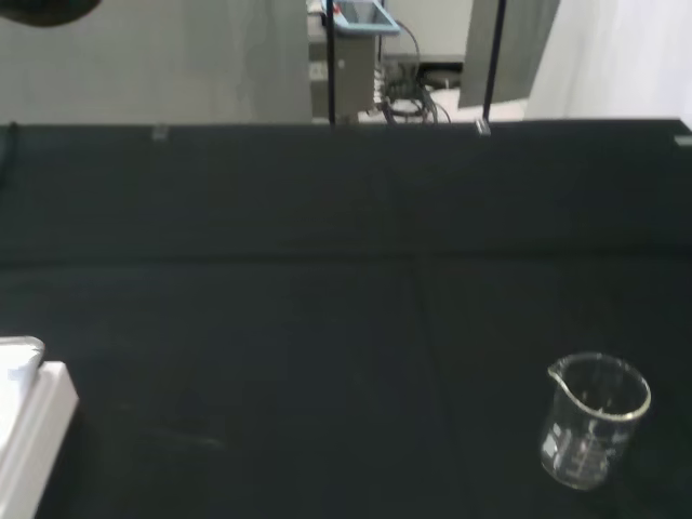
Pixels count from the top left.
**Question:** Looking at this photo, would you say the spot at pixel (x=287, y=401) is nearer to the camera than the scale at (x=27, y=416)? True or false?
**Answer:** false

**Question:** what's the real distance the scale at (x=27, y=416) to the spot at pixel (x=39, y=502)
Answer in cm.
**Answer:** around 6.9 cm

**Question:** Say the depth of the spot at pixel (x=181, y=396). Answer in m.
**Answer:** around 0.621 m

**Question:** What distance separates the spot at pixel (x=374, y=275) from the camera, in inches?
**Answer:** around 29.9 in

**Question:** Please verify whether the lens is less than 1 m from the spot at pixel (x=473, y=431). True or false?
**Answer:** true

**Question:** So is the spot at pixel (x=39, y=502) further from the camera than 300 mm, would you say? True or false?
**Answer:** true

